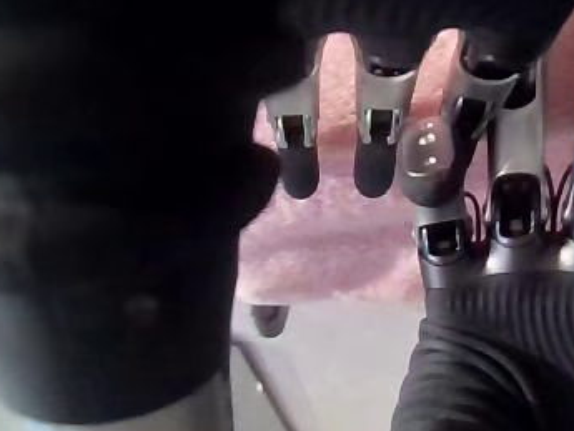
How far is the spot at pixel 498,67 from where the picture was taken? Answer in a sentence.
=> The depth of the spot at pixel 498,67 is 11.8 cm.
need distance the spot at pixel 368,40 to the spot at pixel 197,270
Answer in a sentence.
=> The distance from the spot at pixel 368,40 to the spot at pixel 197,270 is 8.4 cm.
As seen in the photo, which lies farther from the camera: the spot at pixel 197,270 or the spot at pixel 563,115? Answer in a sentence.
=> Seen from the camera, of the spot at pixel 197,270 and the spot at pixel 563,115 the further one is the spot at pixel 563,115.
The spot at pixel 493,288 to the spot at pixel 563,115, how far? Answer in a sentence.
=> The spot at pixel 493,288 and the spot at pixel 563,115 are 6.9 cm apart.
